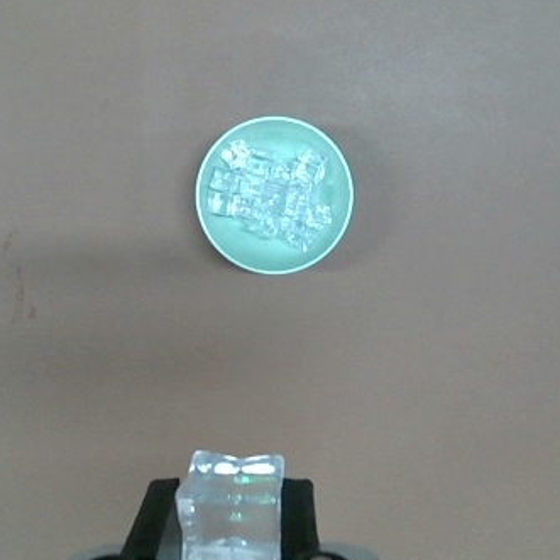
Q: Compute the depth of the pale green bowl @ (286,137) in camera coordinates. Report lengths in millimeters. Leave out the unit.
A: 584
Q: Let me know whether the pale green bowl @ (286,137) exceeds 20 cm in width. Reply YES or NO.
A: NO
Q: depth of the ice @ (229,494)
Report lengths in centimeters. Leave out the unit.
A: 15.7
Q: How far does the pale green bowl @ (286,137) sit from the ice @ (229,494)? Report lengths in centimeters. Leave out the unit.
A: 46.3
